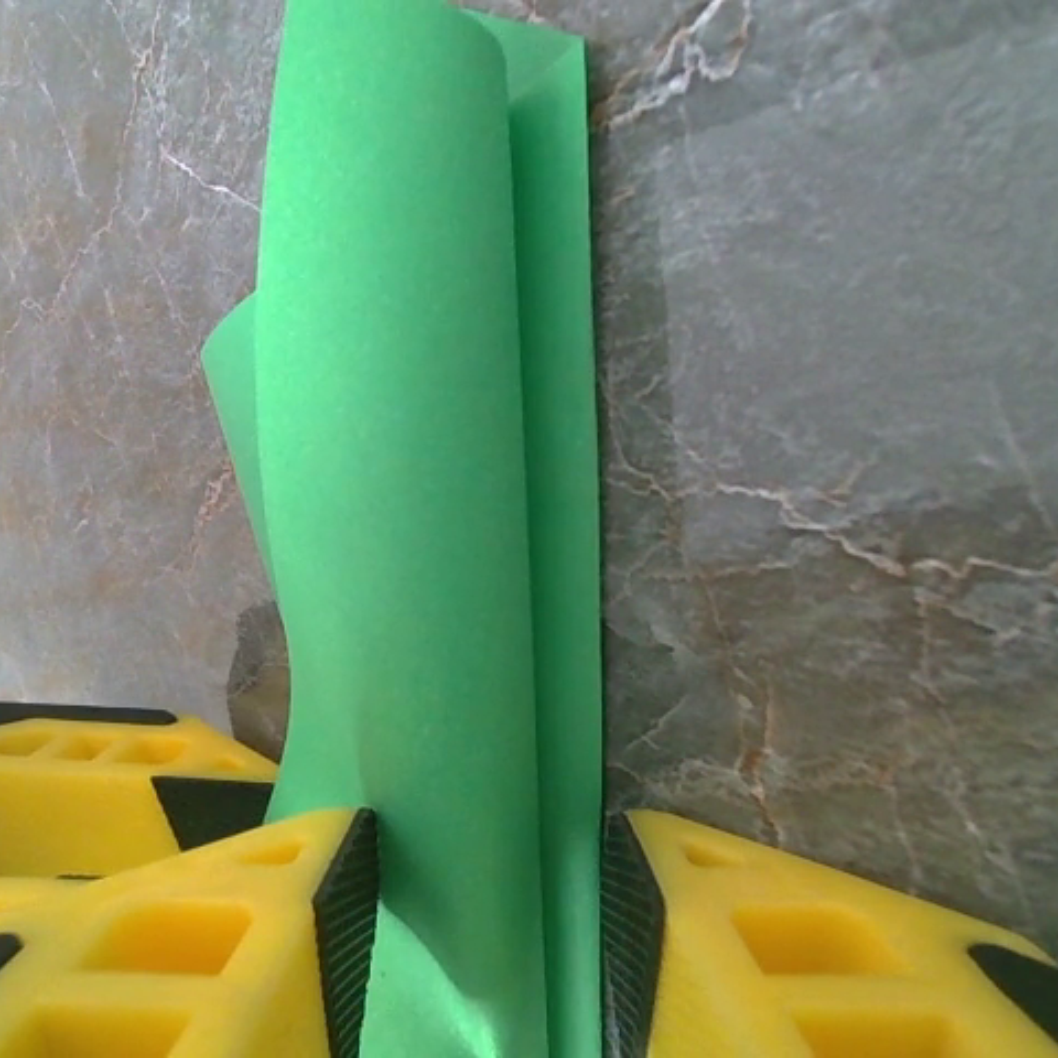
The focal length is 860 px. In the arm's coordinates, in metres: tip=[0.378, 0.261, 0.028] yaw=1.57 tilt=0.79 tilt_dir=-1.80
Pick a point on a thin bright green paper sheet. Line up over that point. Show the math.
Thin bright green paper sheet: at (402, 375)
Spot straight below the gripper: (495, 846)
Offset right in the image ~ -0.001 m
Offset up in the image ~ 0.052 m
Image right, in the arm's axes = (cos(yaw), sin(yaw)) = (cos(1.57), sin(1.57)) = (0.001, 1.000)
Image up, in the arm's axes = (-sin(yaw), cos(yaw)) = (-1.000, 0.001)
Move = offset right * image right + offset up * image up = -0.001 * (0.001, 1.000) + 0.052 * (-1.000, 0.001) = (-0.052, -0.001) m
New position = tip + move = (0.378, 0.261) + (-0.052, -0.001) = (0.326, 0.260) m
Distance to move = sqrt((-0.052)**2 + (-0.001)**2) = 0.052 m
Already lined up (within 0.02 m)? 0.052 >= 0.02, so no
